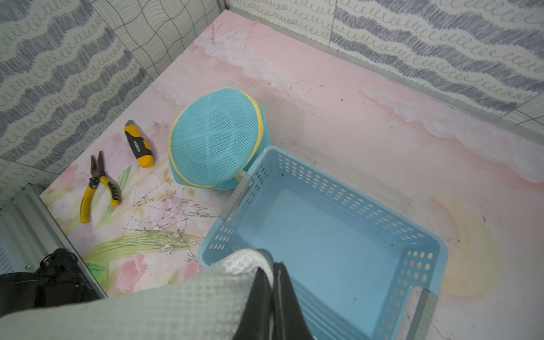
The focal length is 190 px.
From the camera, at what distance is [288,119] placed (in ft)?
1.480

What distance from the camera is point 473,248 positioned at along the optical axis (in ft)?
1.056

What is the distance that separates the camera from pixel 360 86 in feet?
1.506

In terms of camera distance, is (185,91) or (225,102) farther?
(185,91)

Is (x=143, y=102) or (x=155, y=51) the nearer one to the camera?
(x=143, y=102)

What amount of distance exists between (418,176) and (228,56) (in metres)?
0.543

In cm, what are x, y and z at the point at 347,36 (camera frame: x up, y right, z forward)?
(30.5, 19.6, 48.0)

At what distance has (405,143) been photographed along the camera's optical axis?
398 millimetres

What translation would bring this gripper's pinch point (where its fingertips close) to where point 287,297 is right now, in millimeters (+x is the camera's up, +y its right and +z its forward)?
(5, 6, -24)

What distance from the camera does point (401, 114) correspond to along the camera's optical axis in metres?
0.421

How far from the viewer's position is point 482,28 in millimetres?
327

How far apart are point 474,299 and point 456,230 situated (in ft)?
0.315

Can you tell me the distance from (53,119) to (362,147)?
0.717m

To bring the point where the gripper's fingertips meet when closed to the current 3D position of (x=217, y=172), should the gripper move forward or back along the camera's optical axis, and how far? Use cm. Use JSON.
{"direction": "forward", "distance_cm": 22.5}

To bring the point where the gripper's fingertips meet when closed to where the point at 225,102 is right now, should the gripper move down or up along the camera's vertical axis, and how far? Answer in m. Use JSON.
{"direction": "up", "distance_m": 0.158}

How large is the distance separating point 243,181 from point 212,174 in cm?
5.4

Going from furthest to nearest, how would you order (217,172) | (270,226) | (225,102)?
1. (270,226)
2. (225,102)
3. (217,172)

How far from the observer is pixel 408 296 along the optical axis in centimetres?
27.3

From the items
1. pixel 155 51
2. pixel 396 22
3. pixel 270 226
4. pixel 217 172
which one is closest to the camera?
pixel 217 172

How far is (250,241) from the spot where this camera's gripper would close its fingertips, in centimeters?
28.5

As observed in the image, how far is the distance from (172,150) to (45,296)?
33.6cm

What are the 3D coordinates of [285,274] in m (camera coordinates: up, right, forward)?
(-0.045, 0.007, 0.084)

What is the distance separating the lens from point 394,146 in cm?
39.9

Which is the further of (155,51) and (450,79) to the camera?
(155,51)

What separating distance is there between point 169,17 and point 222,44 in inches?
6.44

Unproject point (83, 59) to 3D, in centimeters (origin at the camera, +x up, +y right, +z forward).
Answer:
(23.2, -43.3, 44.3)

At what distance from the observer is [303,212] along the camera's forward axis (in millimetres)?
371
